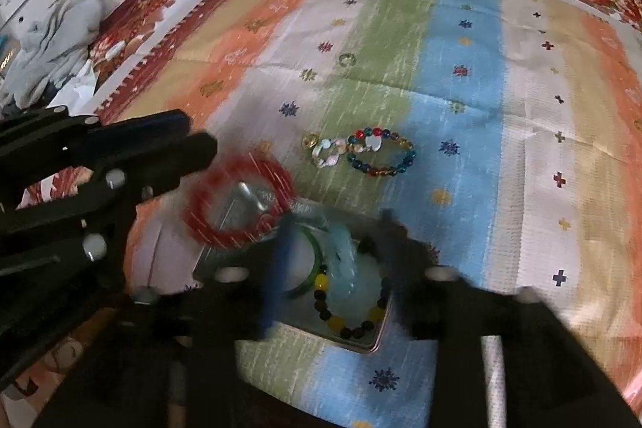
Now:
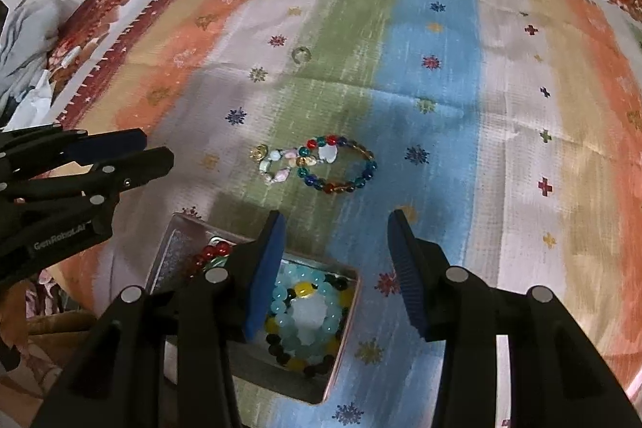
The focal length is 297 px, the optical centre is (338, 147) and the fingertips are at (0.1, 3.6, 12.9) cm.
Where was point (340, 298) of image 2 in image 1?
[379, 270]
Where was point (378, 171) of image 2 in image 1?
[417, 159]
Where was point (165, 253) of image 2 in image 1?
[224, 219]
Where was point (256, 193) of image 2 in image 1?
[308, 174]
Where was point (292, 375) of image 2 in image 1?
[334, 336]
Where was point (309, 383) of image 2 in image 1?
[348, 345]
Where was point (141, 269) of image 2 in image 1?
[189, 241]
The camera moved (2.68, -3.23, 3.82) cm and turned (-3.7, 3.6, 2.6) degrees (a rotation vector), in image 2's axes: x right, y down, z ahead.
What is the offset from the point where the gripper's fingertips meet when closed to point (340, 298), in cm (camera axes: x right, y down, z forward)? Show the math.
Match in image 1: (379, 270)
Lens distortion: too large to triangulate
Depth by eye ≈ 21.1 cm
Right of the camera ≈ 0.2 cm
Down from the camera ≈ 11.8 cm
From the fingertips = (right, down, depth) - fingertips = (0.2, 11.8, 21.1) - (0.1, 3.6, 12.9) = (0.1, 8.2, 8.2) cm
Would closing now pinch that exact spot? no
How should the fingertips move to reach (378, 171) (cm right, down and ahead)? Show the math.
Match in image 1: (417, 159)
Lens distortion: small
Corrected for the turn = (417, 159) rotated by (3.7, -3.6, -2.6) degrees = (397, 137)
Shift in y = 137 - 171 = -34 px
Pixels from centre = 137 - 147 = -10 px
Depth = (focal length * move down - pixels from centre * move ahead) / shift = (297 * (-3.23) - (-10) * 3.82) / (-34) = (-959.31 - (-38.2)) / (-34) = -921.11 / (-34) = 27.1 cm
Right of the camera = (x - centre x) * depth / focal length = (378 - 338) * 27.1 / 297 = 3.6 cm
Down from the camera = (y - centre y) * depth / focal length = (171 - 147) * 27.1 / 297 = 2.2 cm
From the fingertips = (right, down, depth) - fingertips = (3.6, 2.2, 27.1) - (0.1, 3.6, 12.9) = (3.5, -1.4, 14.2) cm
Would closing now pinch that exact spot? no
